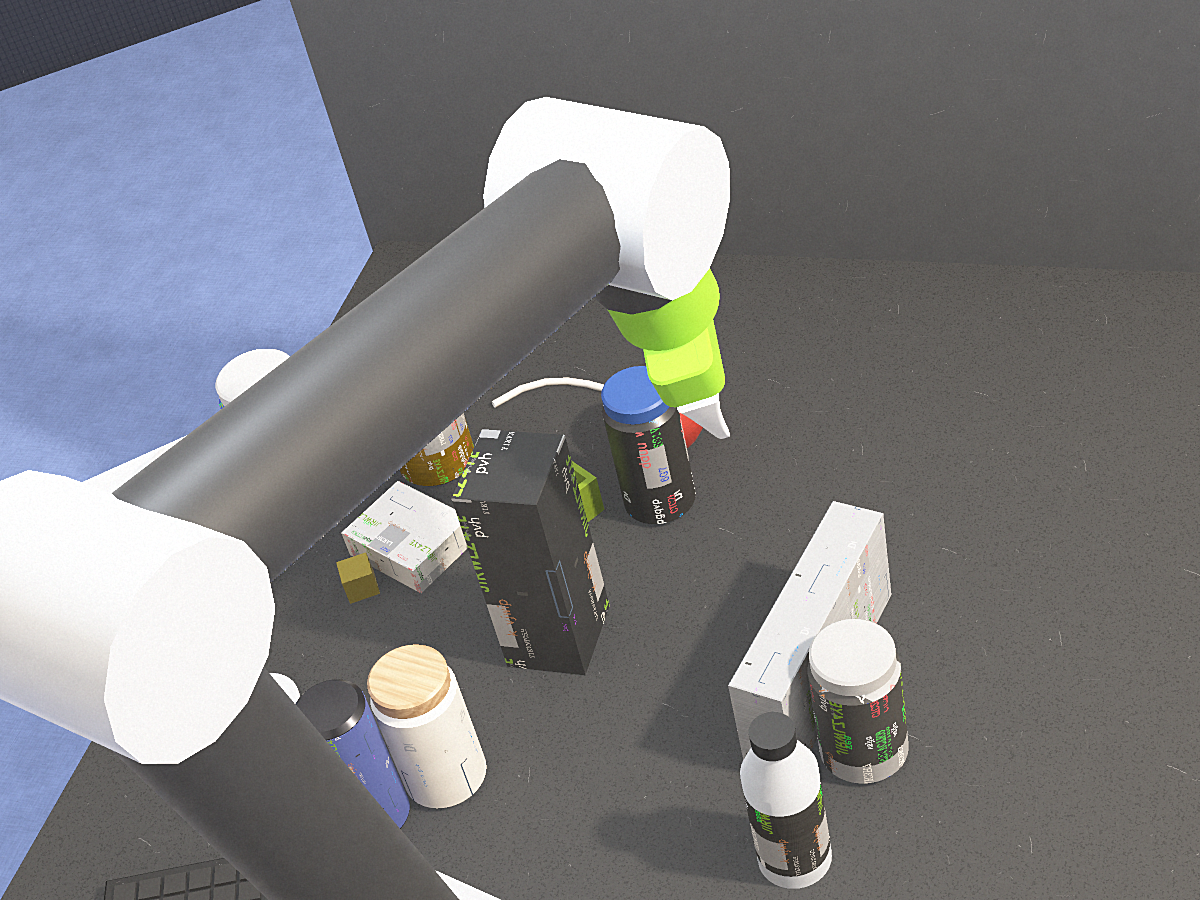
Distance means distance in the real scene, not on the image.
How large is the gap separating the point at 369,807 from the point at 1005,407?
766 millimetres

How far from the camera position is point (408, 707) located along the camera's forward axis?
1265 mm

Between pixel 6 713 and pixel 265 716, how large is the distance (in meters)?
1.603

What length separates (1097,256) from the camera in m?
1.645

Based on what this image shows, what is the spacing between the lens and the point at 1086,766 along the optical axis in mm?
1277

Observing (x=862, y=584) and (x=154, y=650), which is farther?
(x=862, y=584)

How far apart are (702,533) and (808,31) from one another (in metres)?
0.444

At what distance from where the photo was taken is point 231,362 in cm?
154.8

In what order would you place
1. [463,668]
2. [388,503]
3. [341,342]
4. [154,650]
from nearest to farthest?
[154,650]
[341,342]
[463,668]
[388,503]

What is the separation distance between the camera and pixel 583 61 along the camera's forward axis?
1.652 m

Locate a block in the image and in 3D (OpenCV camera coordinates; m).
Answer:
(358, 578), at (-0.200, 0.106, 1.501)

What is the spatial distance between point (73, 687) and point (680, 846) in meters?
0.626

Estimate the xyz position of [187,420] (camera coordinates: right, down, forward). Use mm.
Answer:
(-617, -44, 2711)

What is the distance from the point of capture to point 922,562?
1439 mm

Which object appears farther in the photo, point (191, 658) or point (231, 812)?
point (231, 812)

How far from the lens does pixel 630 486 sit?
58.67 inches

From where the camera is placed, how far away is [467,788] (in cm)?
133.8

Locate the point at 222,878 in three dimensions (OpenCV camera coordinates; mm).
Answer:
(-274, 311, 1318)

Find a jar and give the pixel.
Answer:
(647, 448)
